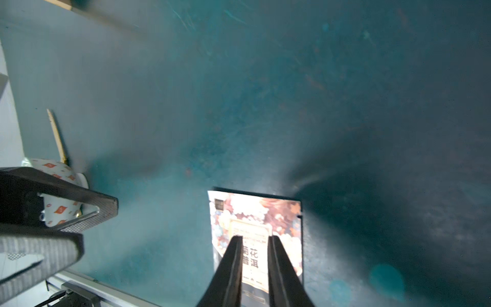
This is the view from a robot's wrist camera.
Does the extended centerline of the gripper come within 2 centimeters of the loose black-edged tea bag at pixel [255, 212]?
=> Yes.
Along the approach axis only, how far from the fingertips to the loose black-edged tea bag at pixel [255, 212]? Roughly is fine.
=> Estimated 3 centimeters.
